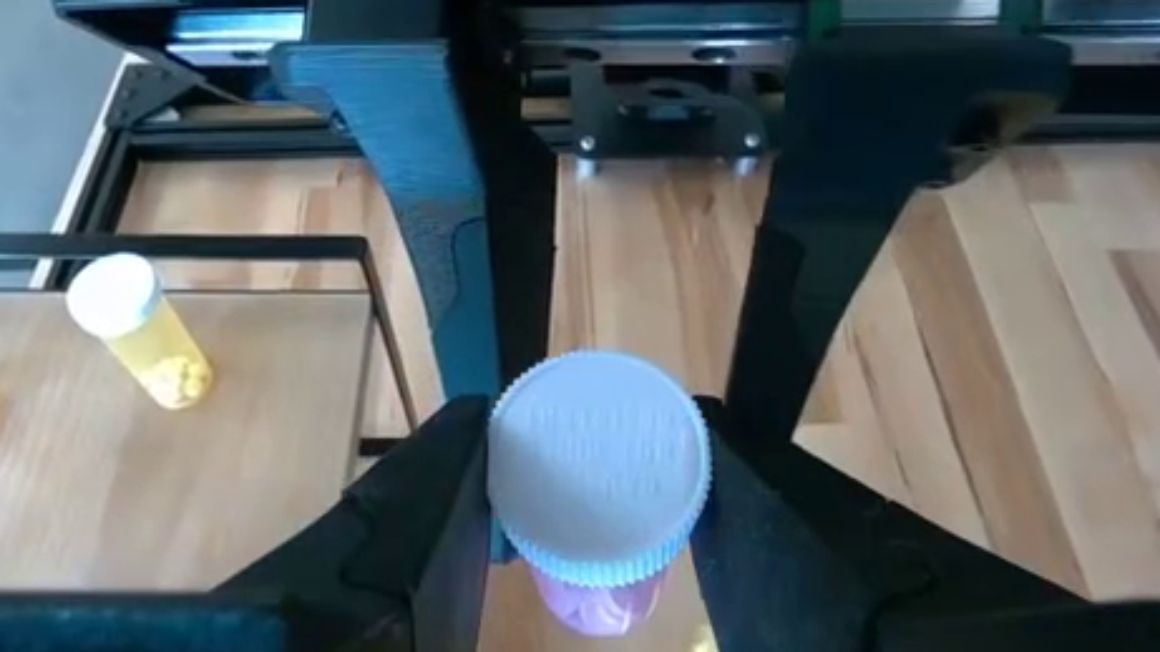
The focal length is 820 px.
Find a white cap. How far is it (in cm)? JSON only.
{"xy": [597, 426], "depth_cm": 9.4}
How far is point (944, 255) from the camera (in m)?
0.498
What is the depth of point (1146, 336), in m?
0.462
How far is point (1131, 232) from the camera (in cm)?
50.3
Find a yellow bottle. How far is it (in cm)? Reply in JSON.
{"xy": [122, 310], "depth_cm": 24.7}
